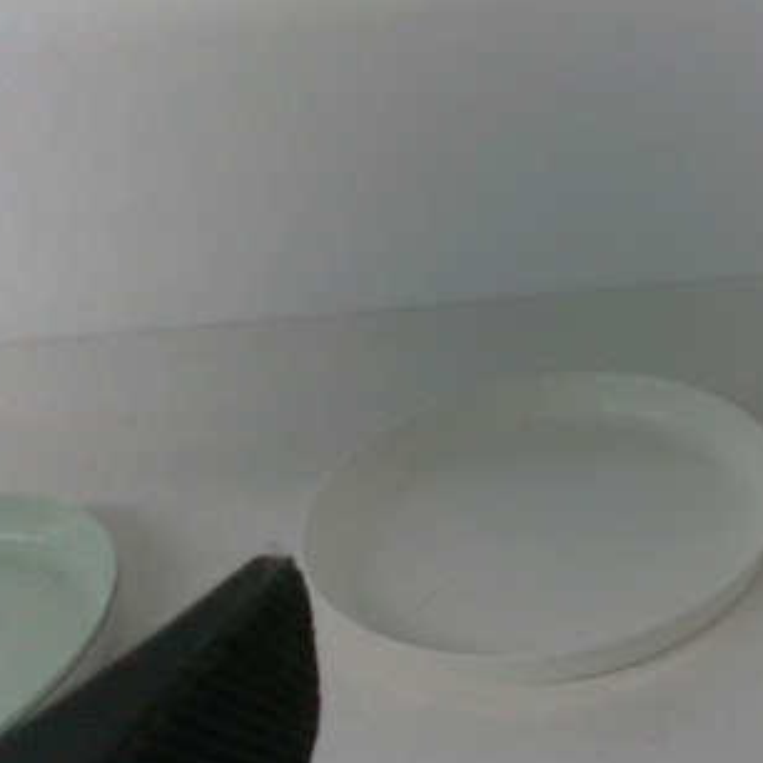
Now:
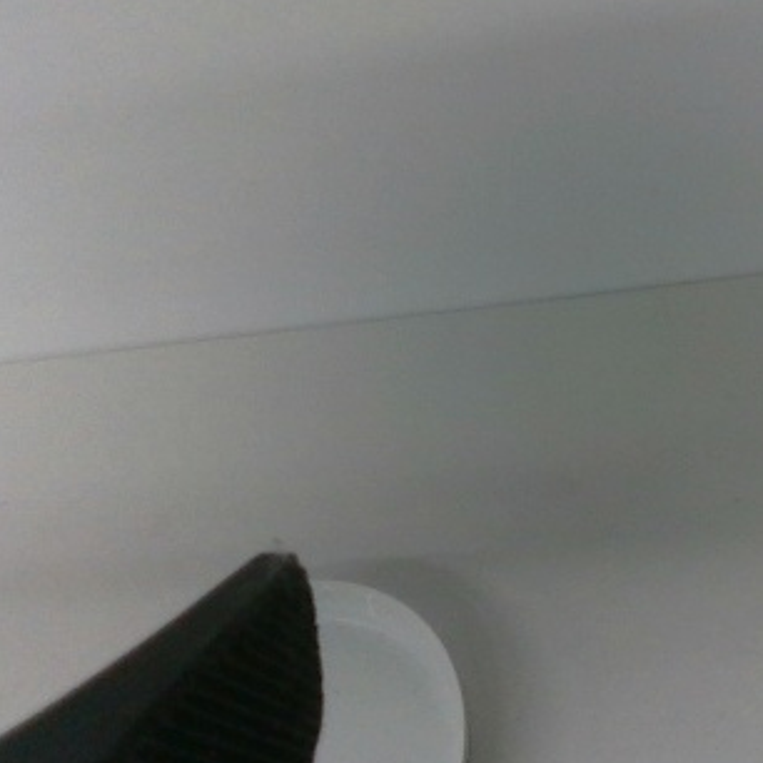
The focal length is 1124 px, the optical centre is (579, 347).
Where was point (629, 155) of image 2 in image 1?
[389, 148]
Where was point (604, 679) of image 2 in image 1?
hidden
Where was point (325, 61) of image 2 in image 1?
[96, 19]
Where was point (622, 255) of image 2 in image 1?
[380, 265]
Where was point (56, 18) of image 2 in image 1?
out of view
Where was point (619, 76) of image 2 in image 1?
[381, 59]
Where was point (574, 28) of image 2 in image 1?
[340, 5]
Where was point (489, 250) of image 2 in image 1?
[246, 250]
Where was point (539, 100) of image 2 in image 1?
[304, 80]
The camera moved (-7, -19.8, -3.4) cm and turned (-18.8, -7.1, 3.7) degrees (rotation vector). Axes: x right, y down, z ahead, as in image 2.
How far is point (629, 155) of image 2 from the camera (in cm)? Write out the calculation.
Match in image 1: (389, 148)
Lens distortion: small
With the camera's turn undone = (389, 148) rotated by (18.8, 7.1, -3.7) degrees = (490, -255)
Parallax in y = -255 - 155 = -410 px
Pixels from centre = -255 - 347 = -602 px
Depth = (focal length * move down - pixels from centre * move ahead) / parallax = (1124 * (-19.8) - (-602) * (-3.4)) / (-410) = (-22255.2 - 2046.8) / (-410) = -24302 / (-410) = 59.3 cm
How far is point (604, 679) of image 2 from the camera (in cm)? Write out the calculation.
Match in image 1: hidden, so can't triangulate
Depth by eye ≈ 48.4 cm
